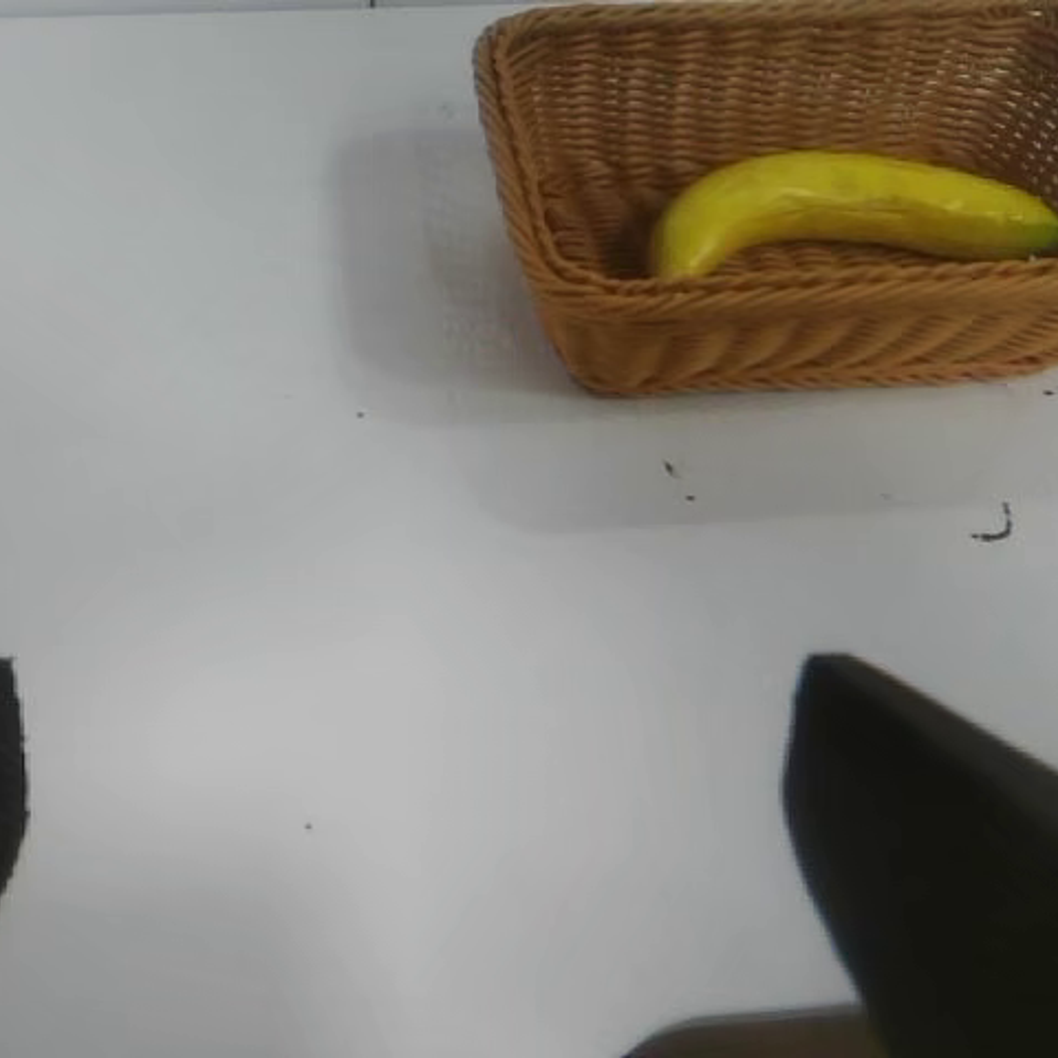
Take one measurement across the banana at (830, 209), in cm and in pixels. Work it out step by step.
True span ≈ 17.1 cm
Edges: (659, 220), (1037, 197)
Apparent span = sqrt((1037 - 659)^2 + (220 - 197)^2) = 379 px
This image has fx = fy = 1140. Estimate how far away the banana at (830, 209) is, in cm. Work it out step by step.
Depth = focal length * true span / apparent span = 1140 * 17.1 / 379 = 51.4 cm
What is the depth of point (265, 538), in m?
0.435
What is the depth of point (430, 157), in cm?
59.2
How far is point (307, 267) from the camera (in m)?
0.536
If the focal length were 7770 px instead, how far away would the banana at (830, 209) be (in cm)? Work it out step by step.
Depth = focal length * true span / apparent span = 7770 * 17.1 / 379 = 350.6 cm
